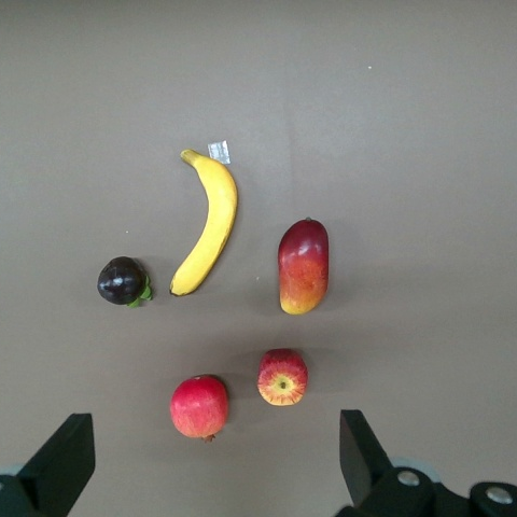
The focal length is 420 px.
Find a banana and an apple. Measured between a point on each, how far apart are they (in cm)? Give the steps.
Banana: pixel (217, 180), depth ~ 51.9 cm
Apple: pixel (281, 379), depth ~ 51.8 cm
Offset in the image plane ~ 26.0 cm
Depth offset = 51.9 - 51.8 = 0.1 cm
Total distance = sqrt(offset in the image plane**2 + depth offset**2) = sqrt(26.0**2 + 0.1**2) = 26.0 cm
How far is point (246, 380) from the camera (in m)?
0.587
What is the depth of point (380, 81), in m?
0.514
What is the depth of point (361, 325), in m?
0.561
